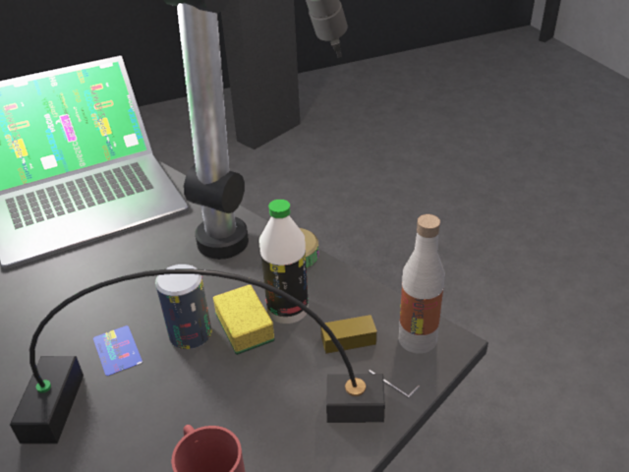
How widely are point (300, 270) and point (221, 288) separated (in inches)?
7.37

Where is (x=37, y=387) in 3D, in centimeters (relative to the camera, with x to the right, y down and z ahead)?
(-37.2, 20.5, 92.2)

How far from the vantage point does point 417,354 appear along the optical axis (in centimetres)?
100.7

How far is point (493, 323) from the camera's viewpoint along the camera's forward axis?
7.137 ft

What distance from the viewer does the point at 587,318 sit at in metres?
2.176

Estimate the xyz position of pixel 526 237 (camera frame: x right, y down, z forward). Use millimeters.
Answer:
(810, 6, 2513)

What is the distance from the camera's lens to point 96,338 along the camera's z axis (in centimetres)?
105.8

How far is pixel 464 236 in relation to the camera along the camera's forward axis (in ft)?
8.302

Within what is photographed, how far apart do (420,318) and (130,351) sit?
0.443 meters

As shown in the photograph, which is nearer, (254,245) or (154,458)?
(154,458)

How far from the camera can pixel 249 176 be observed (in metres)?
2.897

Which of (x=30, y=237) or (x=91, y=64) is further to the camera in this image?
(x=91, y=64)

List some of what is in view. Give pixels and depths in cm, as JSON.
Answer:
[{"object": "sponge", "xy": [244, 320], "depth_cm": 102.1}, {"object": "bottle", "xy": [284, 264], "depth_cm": 99.0}, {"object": "block", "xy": [350, 333], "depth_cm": 100.6}, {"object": "laptop", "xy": [60, 159], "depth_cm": 138.9}]

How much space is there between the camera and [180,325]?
996 mm

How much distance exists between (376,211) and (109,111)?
4.706 feet

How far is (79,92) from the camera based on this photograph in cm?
138.9

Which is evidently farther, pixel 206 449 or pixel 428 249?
pixel 428 249

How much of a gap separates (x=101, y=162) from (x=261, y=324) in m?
0.619
